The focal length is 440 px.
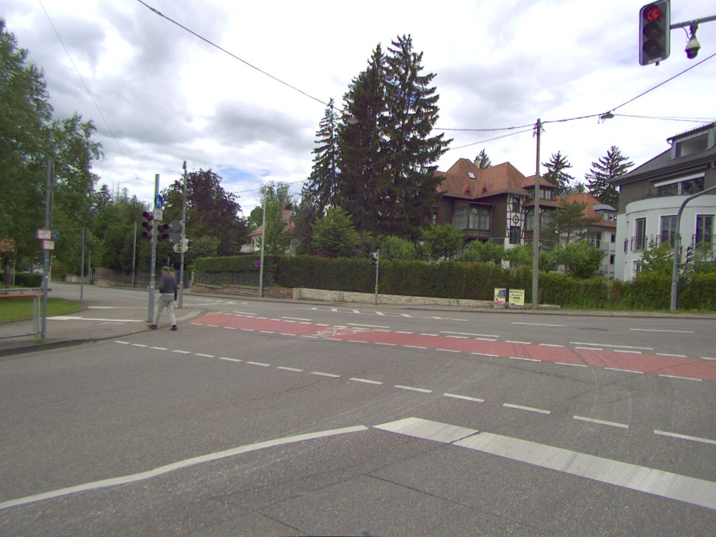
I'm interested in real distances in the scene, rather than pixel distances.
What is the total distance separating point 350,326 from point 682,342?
7.54 m

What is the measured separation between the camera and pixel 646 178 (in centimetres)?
3733

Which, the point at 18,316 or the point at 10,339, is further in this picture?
the point at 18,316

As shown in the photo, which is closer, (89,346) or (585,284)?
(89,346)

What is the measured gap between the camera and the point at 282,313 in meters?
15.4

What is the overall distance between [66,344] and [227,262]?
1168 inches

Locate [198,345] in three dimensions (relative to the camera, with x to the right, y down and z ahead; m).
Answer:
(-3.21, 1.48, 8.67)

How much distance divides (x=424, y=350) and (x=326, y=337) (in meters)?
2.62

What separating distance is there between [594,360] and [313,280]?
2605 cm

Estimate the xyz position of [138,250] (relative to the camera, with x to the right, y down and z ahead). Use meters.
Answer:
(-27.02, -2.07, 52.68)

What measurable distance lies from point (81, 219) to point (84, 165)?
112 inches

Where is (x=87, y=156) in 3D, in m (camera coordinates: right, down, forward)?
(-12.75, -5.08, 20.12)

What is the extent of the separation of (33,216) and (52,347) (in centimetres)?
1289

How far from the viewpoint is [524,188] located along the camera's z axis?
173 ft

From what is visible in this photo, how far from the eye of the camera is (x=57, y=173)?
18.8 metres

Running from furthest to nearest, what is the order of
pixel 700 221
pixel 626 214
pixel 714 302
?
pixel 626 214 > pixel 700 221 > pixel 714 302

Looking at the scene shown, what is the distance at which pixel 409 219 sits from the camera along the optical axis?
143 feet

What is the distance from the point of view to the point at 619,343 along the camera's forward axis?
383 inches

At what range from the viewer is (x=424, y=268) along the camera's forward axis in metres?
28.6

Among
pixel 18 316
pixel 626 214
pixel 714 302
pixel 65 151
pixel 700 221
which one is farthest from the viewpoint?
pixel 626 214

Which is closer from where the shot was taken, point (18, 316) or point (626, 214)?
point (18, 316)

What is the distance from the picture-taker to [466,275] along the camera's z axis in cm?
2740

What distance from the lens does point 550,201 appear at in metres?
51.8
